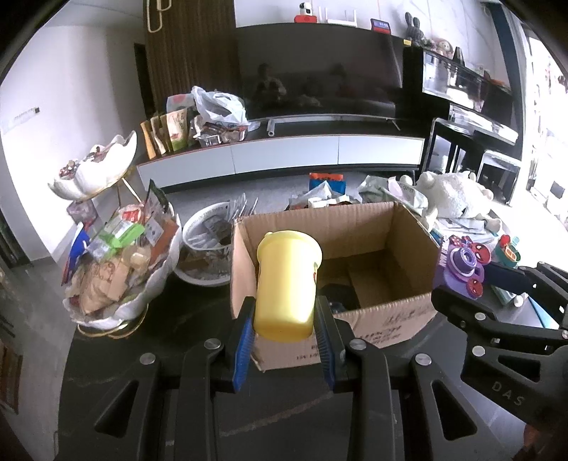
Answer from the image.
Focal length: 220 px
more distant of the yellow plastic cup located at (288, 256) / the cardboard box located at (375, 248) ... cardboard box
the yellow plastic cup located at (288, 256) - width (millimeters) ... 31
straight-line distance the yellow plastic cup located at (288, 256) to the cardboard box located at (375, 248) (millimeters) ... 225
